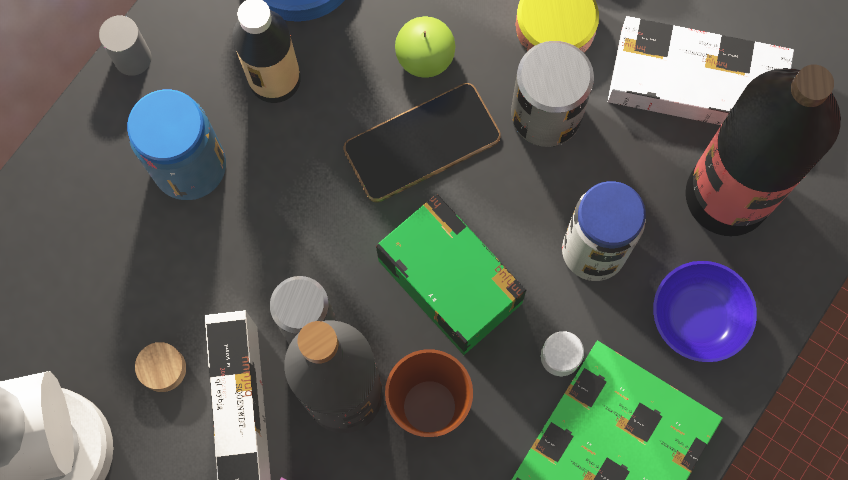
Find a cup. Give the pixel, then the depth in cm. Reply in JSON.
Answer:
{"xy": [429, 393], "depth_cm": 126.8}

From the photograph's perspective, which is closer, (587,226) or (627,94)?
(587,226)

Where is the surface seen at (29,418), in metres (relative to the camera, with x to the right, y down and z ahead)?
(-0.327, 0.148, 1.068)

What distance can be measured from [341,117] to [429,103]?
0.305 feet

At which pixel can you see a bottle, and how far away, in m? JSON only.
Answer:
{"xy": [764, 149], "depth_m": 1.081}

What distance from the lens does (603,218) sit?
3.834 feet

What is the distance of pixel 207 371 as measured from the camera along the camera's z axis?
4.197 ft

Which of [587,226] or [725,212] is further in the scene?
[725,212]

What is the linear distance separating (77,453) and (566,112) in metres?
0.57

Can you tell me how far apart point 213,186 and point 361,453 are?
30.9 cm

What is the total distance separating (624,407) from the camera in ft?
4.12

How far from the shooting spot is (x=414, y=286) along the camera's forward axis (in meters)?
1.23

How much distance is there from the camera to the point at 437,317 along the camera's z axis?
1.24 metres

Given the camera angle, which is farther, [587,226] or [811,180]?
[811,180]

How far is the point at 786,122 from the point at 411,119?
16.50 inches

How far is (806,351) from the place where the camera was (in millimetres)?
2096

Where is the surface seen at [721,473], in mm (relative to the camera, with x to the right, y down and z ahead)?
(288, 226, 1250)

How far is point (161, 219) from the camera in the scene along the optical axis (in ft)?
4.33

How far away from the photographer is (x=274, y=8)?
1.35 meters
